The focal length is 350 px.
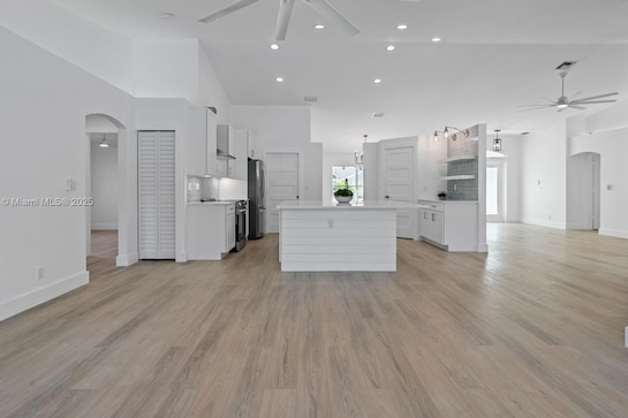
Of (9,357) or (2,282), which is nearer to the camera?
(9,357)

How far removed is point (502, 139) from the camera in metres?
12.3

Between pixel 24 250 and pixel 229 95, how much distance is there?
5693 millimetres

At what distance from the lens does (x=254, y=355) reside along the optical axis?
2.30 metres

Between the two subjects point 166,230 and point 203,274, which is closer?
point 203,274

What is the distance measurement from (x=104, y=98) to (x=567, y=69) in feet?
27.2

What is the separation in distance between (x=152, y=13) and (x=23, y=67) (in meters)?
2.08

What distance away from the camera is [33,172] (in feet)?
10.9

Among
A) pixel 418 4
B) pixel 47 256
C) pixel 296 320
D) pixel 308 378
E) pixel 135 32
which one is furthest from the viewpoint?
pixel 135 32

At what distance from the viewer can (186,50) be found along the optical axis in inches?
225

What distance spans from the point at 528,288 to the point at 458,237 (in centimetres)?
271

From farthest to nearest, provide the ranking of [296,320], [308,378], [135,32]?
[135,32] → [296,320] → [308,378]

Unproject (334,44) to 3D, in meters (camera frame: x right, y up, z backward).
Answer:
(0.36, 2.86, -6.04)

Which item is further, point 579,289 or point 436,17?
point 436,17

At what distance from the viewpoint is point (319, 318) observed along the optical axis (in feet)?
9.75

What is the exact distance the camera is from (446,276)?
14.7 ft

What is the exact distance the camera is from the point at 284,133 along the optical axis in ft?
29.0

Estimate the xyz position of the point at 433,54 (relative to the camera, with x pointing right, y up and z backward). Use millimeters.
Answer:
(2210, 2852, -6425)

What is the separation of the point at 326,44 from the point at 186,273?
4.41 meters

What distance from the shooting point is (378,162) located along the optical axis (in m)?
8.86

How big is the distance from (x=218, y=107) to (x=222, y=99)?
21.7 inches

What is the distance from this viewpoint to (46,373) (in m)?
2.08

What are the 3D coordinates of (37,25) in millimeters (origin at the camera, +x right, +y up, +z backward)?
(-3200, 2121, -4029)
